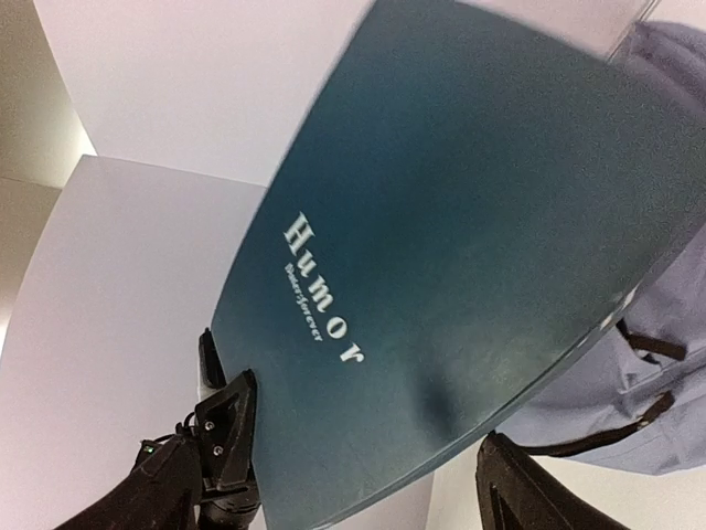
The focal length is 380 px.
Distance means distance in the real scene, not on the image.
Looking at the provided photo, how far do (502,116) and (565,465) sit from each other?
39.9cm

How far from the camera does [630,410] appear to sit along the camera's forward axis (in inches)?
8.80

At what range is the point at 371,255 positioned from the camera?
14.8 cm

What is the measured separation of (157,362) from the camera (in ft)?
2.183

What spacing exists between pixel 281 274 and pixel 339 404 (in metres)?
0.077

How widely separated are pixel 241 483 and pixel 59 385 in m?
0.638

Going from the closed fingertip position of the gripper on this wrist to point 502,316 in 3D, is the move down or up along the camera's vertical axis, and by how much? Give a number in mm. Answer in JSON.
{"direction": "up", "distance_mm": 36}

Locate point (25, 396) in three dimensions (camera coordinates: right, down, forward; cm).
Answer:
(-66.5, 27.3, 56.5)

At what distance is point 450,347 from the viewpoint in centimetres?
11.6

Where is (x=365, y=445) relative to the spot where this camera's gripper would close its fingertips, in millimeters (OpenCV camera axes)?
(6, 21, 47)

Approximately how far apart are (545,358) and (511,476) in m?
0.034

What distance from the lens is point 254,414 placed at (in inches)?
8.63

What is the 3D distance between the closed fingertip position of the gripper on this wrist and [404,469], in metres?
0.042

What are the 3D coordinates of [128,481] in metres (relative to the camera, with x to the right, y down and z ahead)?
(-0.048, 0.048, 0.066)

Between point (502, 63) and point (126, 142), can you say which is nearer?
point (502, 63)

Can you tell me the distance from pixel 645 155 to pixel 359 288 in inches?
4.44

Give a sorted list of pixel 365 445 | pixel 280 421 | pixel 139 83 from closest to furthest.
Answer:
1. pixel 365 445
2. pixel 280 421
3. pixel 139 83

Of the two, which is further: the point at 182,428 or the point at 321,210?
the point at 182,428

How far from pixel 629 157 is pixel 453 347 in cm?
7.7

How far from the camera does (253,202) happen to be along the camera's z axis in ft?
2.747

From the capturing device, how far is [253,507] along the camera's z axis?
276 millimetres

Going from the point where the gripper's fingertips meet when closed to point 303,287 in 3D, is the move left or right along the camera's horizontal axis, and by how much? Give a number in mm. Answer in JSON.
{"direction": "left", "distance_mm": 22}

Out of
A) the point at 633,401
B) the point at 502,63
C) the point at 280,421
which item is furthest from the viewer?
the point at 633,401

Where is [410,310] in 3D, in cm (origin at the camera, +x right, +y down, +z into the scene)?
(2.3, 1.6, 13.0)

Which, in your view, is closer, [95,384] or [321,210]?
[321,210]

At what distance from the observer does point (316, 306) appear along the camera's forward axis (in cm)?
17.4

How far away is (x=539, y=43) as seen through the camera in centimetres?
9.7
